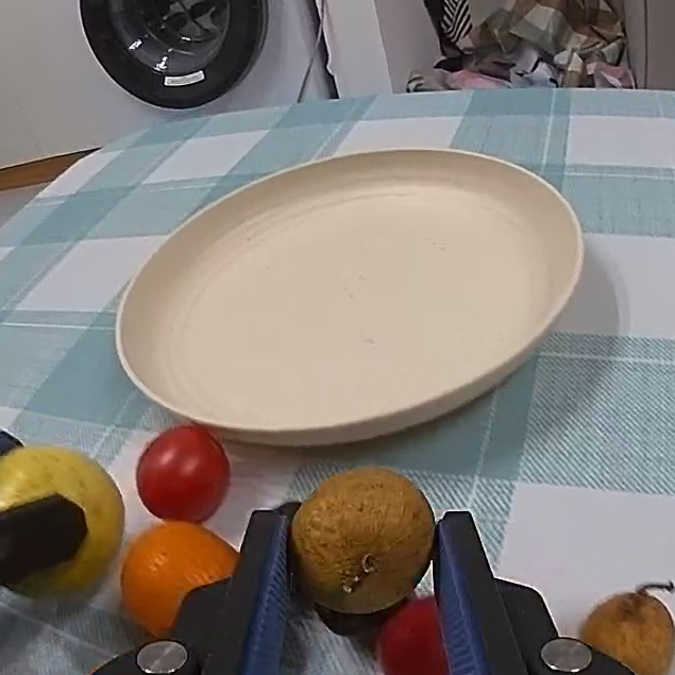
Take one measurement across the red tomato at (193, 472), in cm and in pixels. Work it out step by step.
True size ≈ 3.0 cm
Edges: (136, 467), (228, 476)
Size in the image = √((228 - 136)² + (476 - 467)²) = 92 px
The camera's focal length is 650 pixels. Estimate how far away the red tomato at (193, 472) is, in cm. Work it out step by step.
Depth = focal length × true size / size in the image = 650 × 3.0 / 92 = 21.2 cm
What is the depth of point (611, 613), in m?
0.137
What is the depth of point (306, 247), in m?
0.321
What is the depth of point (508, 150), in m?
0.376
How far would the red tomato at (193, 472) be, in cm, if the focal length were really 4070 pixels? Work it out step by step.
Depth = focal length × true size / size in the image = 4070 × 3.0 / 92 = 132.7 cm
